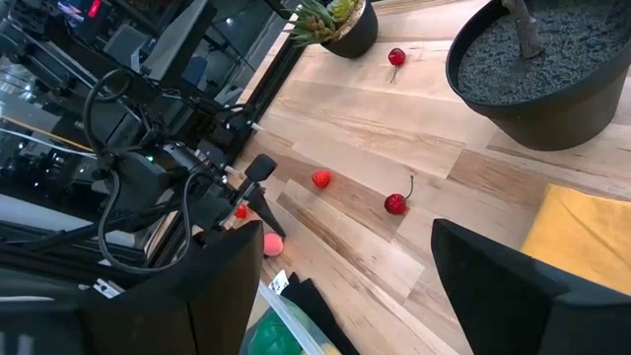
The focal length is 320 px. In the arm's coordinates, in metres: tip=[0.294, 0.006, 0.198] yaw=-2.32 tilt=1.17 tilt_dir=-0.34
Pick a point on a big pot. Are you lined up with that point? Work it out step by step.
Big pot: at (553, 122)
Going straight down, the gripper lands at: (533, 331)
Gap right in the picture ≈ 0.072 m
Gap up in the picture ≈ 0.116 m
Picture right, in the arm's axes = (cos(yaw), sin(yaw)) = (cos(-2.32), sin(-2.32)) = (-0.681, -0.732)
Picture up, in the arm's axes = (-sin(yaw), cos(yaw)) = (0.732, -0.681)
Move = gap right · picture right + gap up · picture up = 0.072 · (-0.681, -0.732) + 0.116 · (0.732, -0.681) = (0.036, -0.132) m
Target = tip + move = (0.294, 0.006) + (0.036, -0.132) = (0.330, -0.126) m
Distance to move = √(0.036² + (-0.132)²) = 0.137 m
Lined up (within 0.02 m)? 0.137 ≥ 0.02, so no
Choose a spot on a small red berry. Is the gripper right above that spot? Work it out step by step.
Small red berry: at (320, 177)
Going straight down, the gripper lands at: (533, 331)
Gap right in the picture ≈ -0.183 m
Gap up in the picture ≈ 0.215 m
Picture right, in the arm's axes = (cos(yaw), sin(yaw)) = (cos(-2.32), sin(-2.32)) = (-0.681, -0.732)
Picture up, in the arm's axes = (-sin(yaw), cos(yaw)) = (0.732, -0.681)
Move = gap right · picture right + gap up · picture up = -0.183 · (-0.681, -0.732) + 0.215 · (0.732, -0.681) = (0.282, -0.012) m
Target = tip + move = (0.294, 0.006) + (0.282, -0.012) = (0.576, -0.006) m
Distance to move = √(0.282² + (-0.012)²) = 0.282 m
Lined up (within 0.02 m)? 0.282 ≥ 0.02, so no
